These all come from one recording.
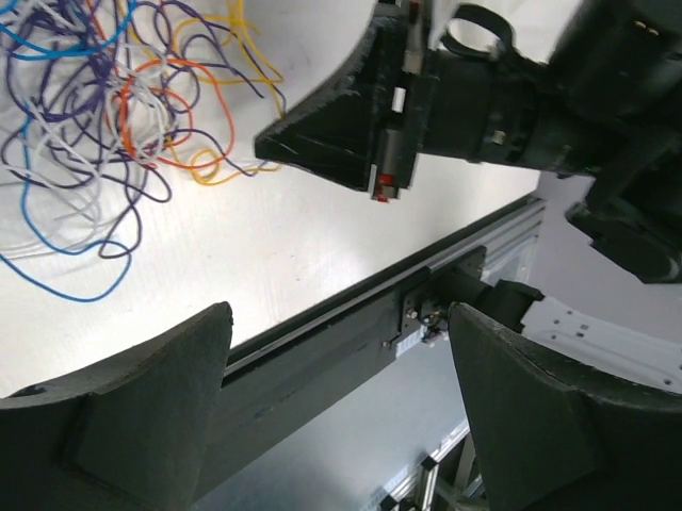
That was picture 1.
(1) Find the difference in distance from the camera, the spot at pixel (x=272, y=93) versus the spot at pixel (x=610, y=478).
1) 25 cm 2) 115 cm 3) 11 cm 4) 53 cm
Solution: 1
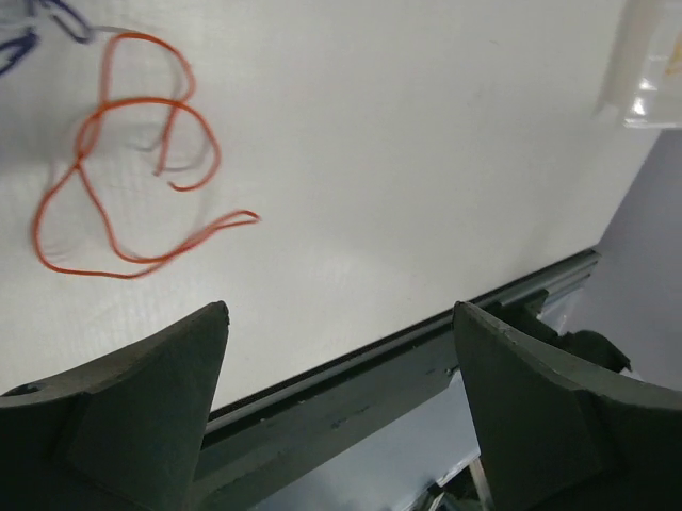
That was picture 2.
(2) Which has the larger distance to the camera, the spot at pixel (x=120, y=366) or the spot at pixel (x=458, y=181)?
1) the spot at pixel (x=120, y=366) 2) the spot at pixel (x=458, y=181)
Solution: 2
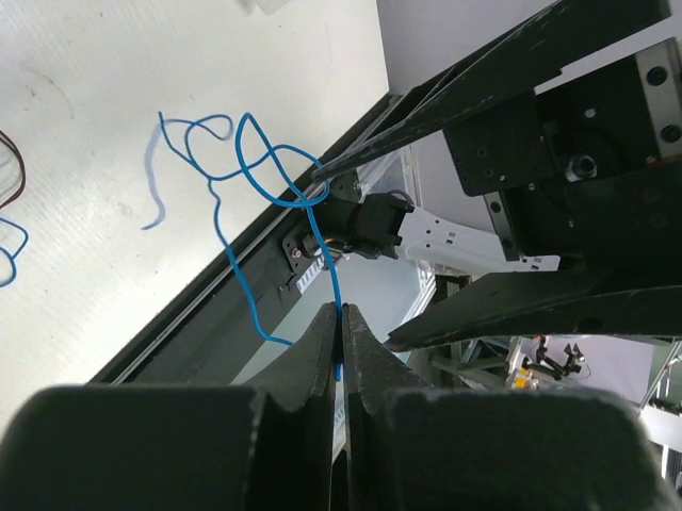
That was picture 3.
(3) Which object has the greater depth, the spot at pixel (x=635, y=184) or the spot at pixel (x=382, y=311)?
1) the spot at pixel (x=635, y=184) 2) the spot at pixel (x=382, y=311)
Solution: 2
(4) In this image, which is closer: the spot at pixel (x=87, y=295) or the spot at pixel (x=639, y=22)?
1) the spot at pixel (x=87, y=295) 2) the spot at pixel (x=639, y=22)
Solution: 2
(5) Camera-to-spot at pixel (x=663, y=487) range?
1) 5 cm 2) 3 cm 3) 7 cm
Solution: 2
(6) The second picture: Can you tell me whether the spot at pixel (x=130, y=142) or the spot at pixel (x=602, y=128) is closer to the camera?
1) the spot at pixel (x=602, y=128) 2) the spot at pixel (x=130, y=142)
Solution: 2
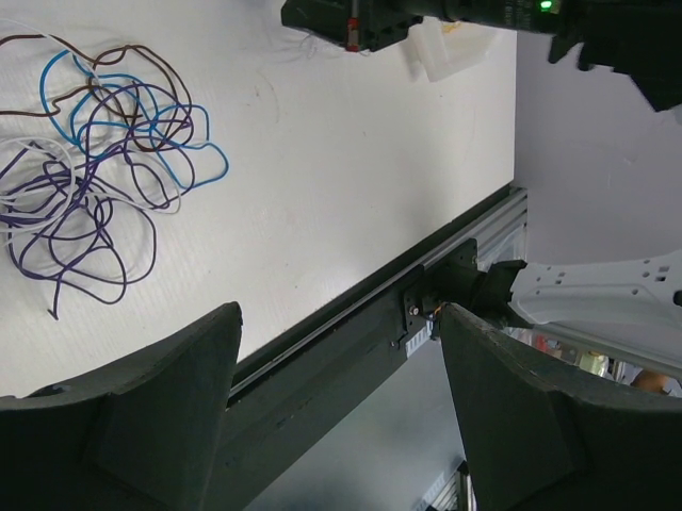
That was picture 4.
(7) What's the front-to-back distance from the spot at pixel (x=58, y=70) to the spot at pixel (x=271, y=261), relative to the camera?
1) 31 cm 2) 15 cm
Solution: 2
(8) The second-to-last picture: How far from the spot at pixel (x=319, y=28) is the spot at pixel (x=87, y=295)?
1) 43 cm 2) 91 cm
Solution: 1
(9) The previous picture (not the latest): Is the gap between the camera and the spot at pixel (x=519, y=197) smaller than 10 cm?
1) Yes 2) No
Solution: 2
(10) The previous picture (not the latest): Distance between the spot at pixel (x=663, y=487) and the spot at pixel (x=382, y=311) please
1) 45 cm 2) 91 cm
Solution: 2
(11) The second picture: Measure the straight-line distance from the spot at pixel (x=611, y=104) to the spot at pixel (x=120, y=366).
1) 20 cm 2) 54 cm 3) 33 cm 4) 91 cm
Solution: 2
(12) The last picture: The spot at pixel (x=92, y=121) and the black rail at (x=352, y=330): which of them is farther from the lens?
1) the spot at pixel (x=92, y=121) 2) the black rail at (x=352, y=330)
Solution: 2
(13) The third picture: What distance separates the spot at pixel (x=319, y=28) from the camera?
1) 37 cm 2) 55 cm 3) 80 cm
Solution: 2
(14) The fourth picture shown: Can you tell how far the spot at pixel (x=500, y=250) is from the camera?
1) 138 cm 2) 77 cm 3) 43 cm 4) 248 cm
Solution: 2
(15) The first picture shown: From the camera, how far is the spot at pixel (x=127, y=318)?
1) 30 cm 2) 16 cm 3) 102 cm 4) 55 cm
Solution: 1
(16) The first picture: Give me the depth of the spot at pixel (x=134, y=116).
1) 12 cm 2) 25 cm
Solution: 2
